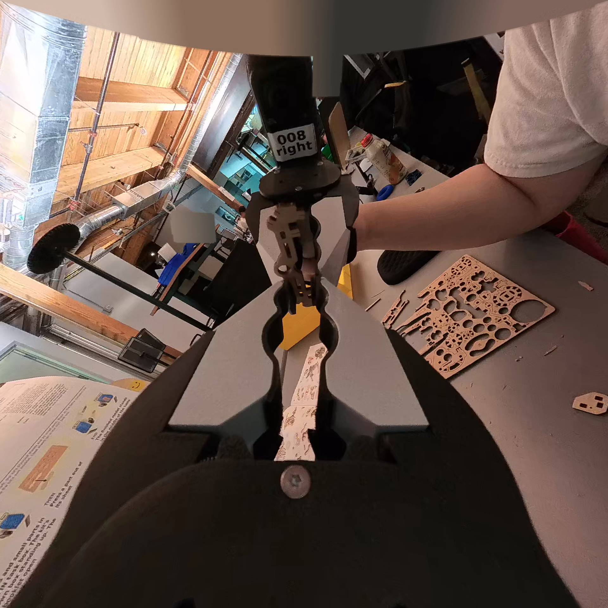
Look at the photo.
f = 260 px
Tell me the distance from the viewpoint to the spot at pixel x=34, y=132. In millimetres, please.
1955 millimetres
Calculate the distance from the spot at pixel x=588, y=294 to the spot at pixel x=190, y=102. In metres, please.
6.592 metres
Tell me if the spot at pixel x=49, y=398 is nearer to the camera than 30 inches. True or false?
true
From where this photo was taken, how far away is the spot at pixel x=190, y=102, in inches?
194.9 inches
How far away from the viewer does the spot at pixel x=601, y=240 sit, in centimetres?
89.9 centimetres
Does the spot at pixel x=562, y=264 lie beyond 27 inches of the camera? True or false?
false
